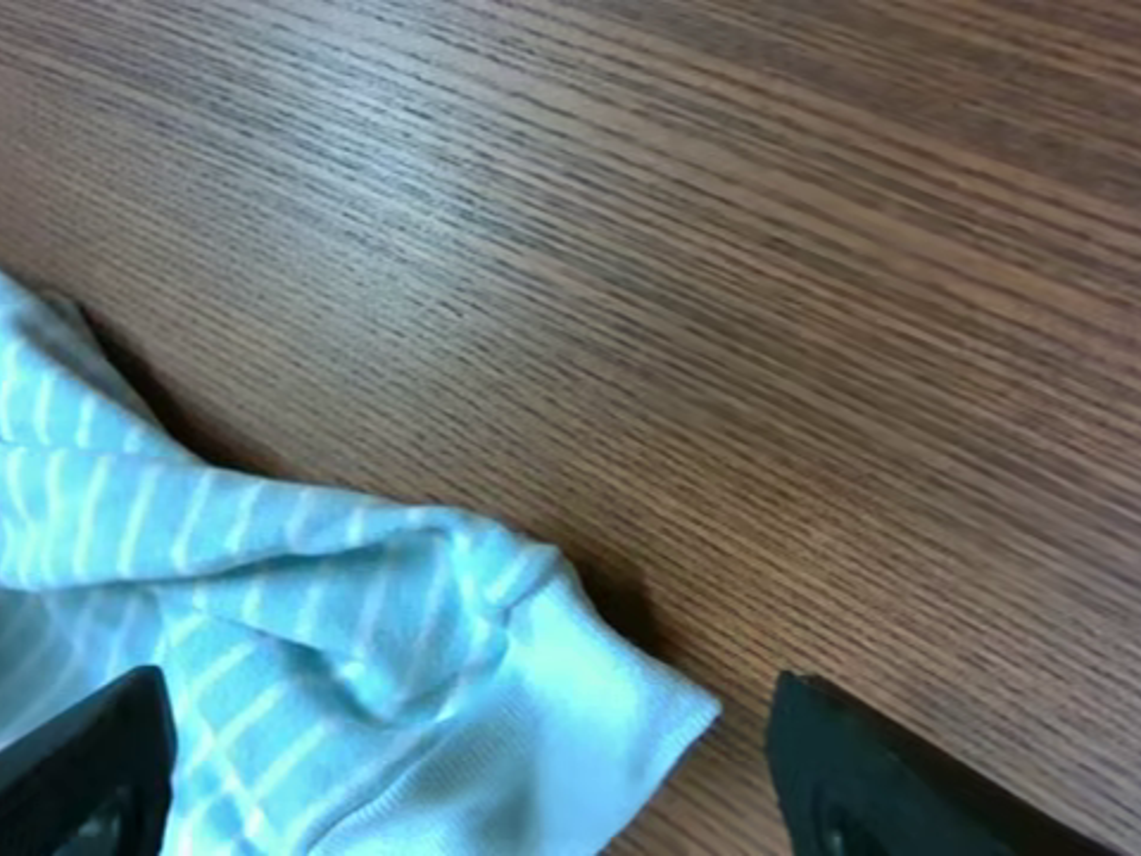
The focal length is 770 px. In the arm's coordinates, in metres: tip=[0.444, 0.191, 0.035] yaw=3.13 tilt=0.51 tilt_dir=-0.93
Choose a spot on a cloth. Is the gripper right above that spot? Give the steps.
Cloth: at (419, 712)
Where the gripper would land: (548, 641)
Error right in the picture ≈ -0.023 m
Error up in the picture ≈ -0.014 m
Picture right, in the arm's axes = (cos(yaw), sin(yaw)) = (cos(3.13), sin(3.13)) = (-1.000, 0.012)
Picture up, in the arm's axes = (-sin(yaw), cos(yaw)) = (-0.012, -1.000)
Move = error right * picture right + error up * picture up = -0.023 * (-1.000, 0.012) + (-0.014) * (-0.012, -1.000) = (0.023, 0.014) m
Goal = tip + move = (0.444, 0.191) + (0.023, 0.014) = (0.467, 0.205) m
Distance to move = sqrt(0.023^2 + 0.014^2) = 0.027 m
Lined up (within 0.02 m)? 0.027 >= 0.02, so no
